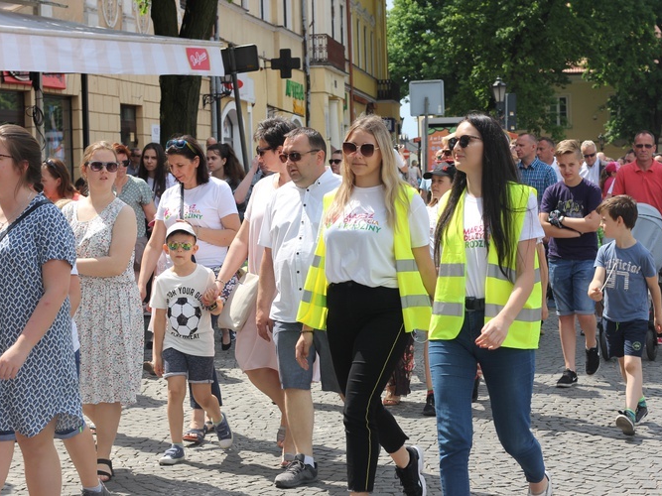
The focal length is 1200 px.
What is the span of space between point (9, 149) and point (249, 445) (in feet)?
10.4

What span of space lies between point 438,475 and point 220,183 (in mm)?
2579

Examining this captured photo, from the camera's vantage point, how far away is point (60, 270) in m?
4.92

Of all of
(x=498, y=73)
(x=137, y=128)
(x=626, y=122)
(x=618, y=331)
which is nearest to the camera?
(x=618, y=331)

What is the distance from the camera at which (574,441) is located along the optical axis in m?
7.50

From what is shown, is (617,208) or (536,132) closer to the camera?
(617,208)

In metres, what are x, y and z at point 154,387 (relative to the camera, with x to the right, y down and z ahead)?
(-1.44, 1.14, 9.79)

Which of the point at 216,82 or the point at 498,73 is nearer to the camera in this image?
the point at 216,82

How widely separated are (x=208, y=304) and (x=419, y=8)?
4831 centimetres

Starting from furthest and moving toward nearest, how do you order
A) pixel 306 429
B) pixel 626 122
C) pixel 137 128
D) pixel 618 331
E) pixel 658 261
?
pixel 626 122 > pixel 137 128 > pixel 658 261 > pixel 618 331 > pixel 306 429

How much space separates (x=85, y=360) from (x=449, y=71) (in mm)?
42099

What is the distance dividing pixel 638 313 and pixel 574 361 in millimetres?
1411

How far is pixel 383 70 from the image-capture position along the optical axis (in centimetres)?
5969

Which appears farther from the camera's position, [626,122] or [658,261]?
[626,122]

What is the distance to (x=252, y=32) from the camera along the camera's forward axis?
107 ft

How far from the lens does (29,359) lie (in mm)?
4920

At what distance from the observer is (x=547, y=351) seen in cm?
1154

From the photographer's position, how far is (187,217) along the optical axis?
7.92 meters

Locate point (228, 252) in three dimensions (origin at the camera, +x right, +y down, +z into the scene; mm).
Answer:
(-619, 27, 7255)

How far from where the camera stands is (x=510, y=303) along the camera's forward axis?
5.02 m

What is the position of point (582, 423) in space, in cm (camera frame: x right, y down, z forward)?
(170, 119, 809)

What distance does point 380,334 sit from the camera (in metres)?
5.61

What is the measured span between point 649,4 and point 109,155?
4981 cm
